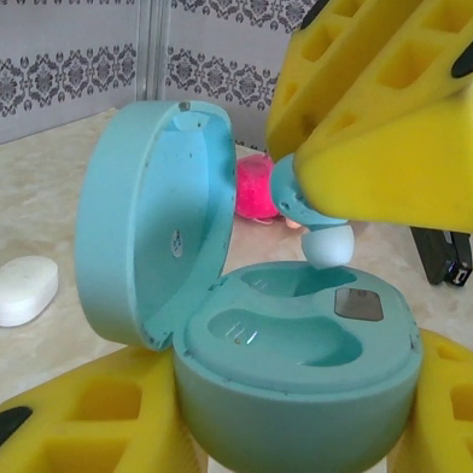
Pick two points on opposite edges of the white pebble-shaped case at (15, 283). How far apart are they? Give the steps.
Actual size ≈ 4.4 cm
Edge pixels: (3, 267), (38, 314)
Size in pixels = sqrt((38 - 3)^2 + (314 - 267)^2) = 59 px
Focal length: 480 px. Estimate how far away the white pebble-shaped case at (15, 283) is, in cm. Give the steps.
Distance from the camera = focal length * actual size / size in pixels = 480 * 4.4 / 59 = 35.8 cm
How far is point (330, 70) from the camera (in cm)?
10.5
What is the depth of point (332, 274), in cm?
10.1
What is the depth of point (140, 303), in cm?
7.4
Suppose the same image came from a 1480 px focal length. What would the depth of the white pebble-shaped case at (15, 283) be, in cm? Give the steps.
Distance from the camera = focal length * actual size / size in pixels = 1480 * 4.4 / 59 = 110.4 cm
